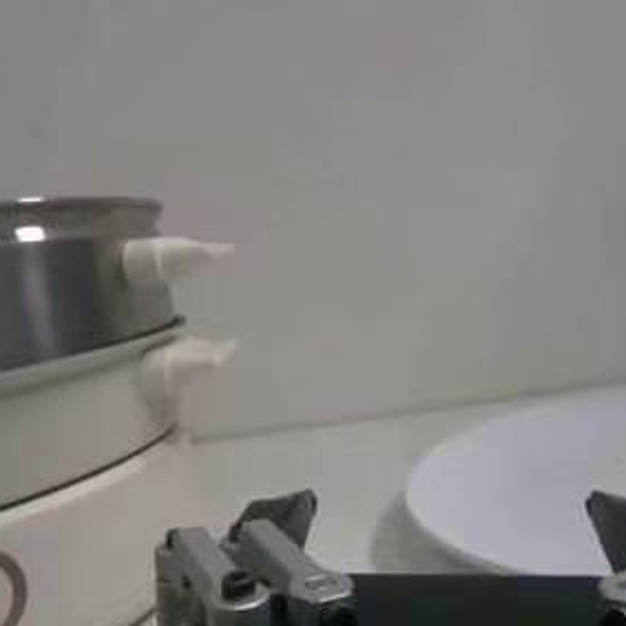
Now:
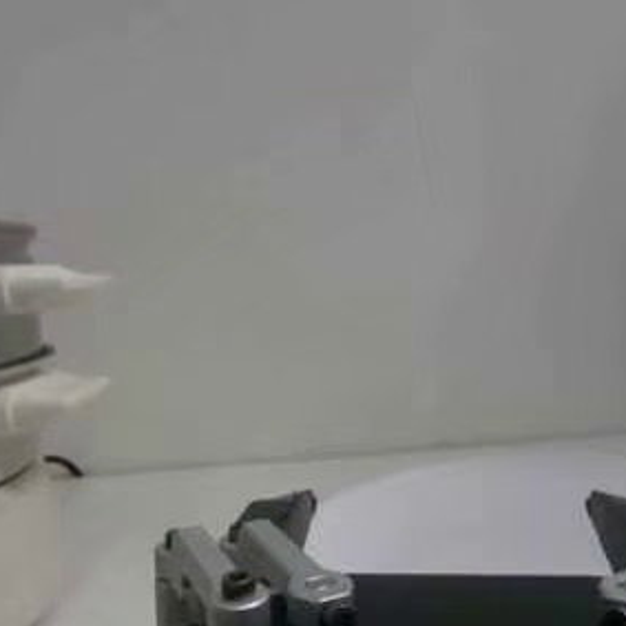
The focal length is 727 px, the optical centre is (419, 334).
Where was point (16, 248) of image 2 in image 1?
[149, 224]
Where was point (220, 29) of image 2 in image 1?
[286, 6]
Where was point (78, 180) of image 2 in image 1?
[164, 164]
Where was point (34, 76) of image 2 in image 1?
[115, 68]
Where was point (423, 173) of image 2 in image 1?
[493, 129]
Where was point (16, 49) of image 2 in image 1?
[97, 44]
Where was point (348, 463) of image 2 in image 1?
[440, 415]
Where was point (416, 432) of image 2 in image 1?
[502, 382]
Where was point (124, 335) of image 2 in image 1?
[219, 308]
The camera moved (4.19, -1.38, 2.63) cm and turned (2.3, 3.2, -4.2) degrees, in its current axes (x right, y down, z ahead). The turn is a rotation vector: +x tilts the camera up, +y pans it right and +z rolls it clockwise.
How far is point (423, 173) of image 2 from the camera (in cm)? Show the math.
Match in image 1: (493, 129)
Lens distortion: small
Without the rotation = (493, 129) rotated by (-2.3, -3.2, 4.2) degrees = (465, 165)
Shift in x = 465 − 423 = 42 px
Pixels from centre = 465 − 419 = 46 px
Depth = (focal length × move right − pixels from centre × move ahead) / shift = (727 × 4.19 − 46 × 2.63) / 42 = (3046.13 − 120.98) / 42 = 2925.15 / 42 = 69.6 cm
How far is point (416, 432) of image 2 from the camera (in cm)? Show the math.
Match in image 1: (502, 382)
Lens distortion: small
Without the rotation = (502, 382) rotated by (-2.3, -3.2, 4.2) degrees = (457, 416)
Shift in x = 457 − 416 = 41 px
Pixels from centre = 457 − 419 = 38 px
Depth = (focal length × move right − pixels from centre × move ahead) / shift = (727 × 4.19 − 38 × 2.63) / 41 = (3046.13 − 99.94) / 41 = 2946.19 / 41 = 71.9 cm
